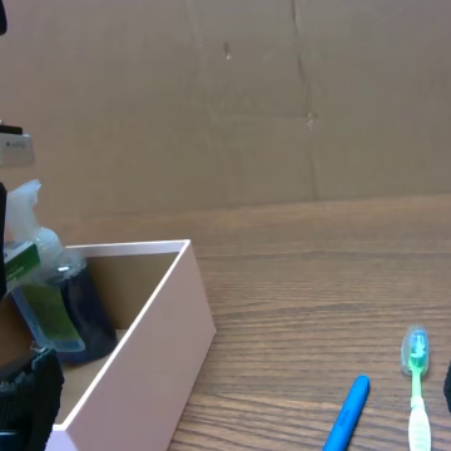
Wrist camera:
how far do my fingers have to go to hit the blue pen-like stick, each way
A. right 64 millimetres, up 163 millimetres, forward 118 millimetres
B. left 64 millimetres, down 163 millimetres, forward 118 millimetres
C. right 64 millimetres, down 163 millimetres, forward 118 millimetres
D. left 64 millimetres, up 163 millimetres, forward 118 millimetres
C. right 64 millimetres, down 163 millimetres, forward 118 millimetres
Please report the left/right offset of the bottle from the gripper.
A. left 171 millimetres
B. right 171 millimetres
A. left 171 millimetres
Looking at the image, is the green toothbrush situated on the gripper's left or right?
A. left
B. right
B. right
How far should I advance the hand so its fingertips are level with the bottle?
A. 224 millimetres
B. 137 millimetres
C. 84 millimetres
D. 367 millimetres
A. 224 millimetres
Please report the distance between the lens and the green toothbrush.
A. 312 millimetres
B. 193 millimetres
A. 312 millimetres
